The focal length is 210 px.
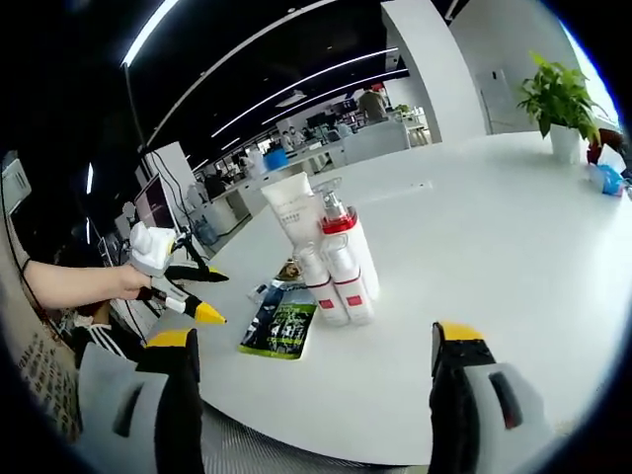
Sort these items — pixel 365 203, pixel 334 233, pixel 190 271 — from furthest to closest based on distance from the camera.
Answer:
pixel 365 203 → pixel 190 271 → pixel 334 233

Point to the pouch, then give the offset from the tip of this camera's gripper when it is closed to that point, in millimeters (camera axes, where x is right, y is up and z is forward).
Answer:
(278, 327), offset (-64, -79, 156)

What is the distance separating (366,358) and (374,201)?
0.43m

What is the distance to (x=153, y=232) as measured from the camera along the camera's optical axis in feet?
0.79

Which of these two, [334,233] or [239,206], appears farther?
[239,206]

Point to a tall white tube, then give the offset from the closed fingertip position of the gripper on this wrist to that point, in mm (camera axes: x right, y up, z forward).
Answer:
[296,207], offset (-31, 88, 108)

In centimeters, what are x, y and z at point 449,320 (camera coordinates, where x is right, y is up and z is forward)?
(15.3, -9.5, 18.5)

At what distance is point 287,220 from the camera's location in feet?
0.81

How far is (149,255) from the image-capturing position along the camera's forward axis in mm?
234

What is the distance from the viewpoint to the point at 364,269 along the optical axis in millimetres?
238

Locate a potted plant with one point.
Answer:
(559,104)

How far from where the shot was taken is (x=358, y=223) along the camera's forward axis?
0.733ft

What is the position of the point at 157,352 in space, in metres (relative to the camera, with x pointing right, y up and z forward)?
(-0.071, -0.053, 0.063)

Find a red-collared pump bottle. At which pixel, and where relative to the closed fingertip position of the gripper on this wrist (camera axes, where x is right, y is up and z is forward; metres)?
[346, 247], offset (0.018, 0.045, 0.064)

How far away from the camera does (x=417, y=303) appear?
0.23m

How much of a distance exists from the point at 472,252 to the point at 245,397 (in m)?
0.38

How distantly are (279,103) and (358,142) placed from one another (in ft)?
14.41

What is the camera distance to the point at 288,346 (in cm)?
24.8

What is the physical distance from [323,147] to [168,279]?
2.86 metres

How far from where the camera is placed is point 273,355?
0.795ft

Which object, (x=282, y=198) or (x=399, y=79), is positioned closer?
(x=282, y=198)
